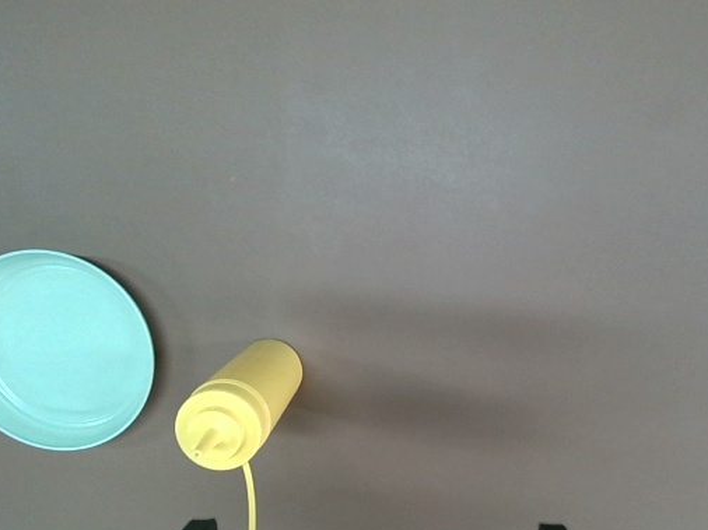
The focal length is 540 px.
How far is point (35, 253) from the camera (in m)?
0.500
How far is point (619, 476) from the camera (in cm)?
56.3
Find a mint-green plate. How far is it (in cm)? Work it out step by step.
Location: (59, 339)
Opposite edges: (60, 253), (60, 449)
Size in pixels = 449 - 253 = 196 px
Real size ≈ 19.7 cm
Depth = focal length × real size / size in pixels = 540 × 19.7 / 196 = 54.3 cm
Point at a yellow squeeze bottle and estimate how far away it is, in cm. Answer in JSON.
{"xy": [227, 418], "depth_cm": 37.9}
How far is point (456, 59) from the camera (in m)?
0.481
